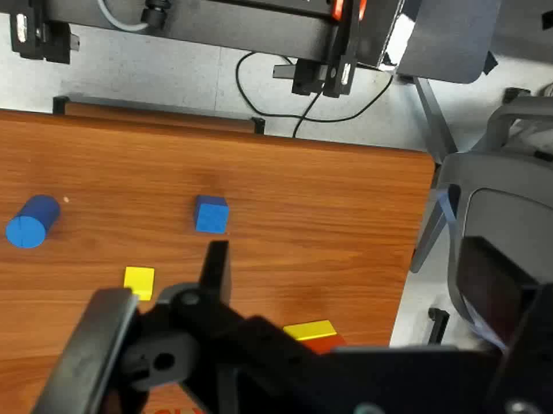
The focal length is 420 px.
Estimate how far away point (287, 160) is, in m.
0.459
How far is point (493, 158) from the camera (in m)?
0.767
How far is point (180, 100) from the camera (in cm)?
116.6
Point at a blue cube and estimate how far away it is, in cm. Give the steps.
Pixel: (212, 207)
Edges: (209, 232), (213, 196)
Apparent span = sqrt((213 - 209)**2 + (232 - 196)**2) = 36 px
True span ~ 3.7 cm
Depth = focal length * true span / apparent span = 420 * 3.7 / 36 = 43.2 cm
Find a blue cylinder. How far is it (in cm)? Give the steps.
Pixel: (27, 227)
Edges: (20, 210), (47, 233)
Apparent span = sqrt((47 - 20)**2 + (233 - 210)**2) = 35 px
True span ~ 3.0 cm
Depth = focal length * true span / apparent span = 420 * 3.0 / 35 = 36.0 cm
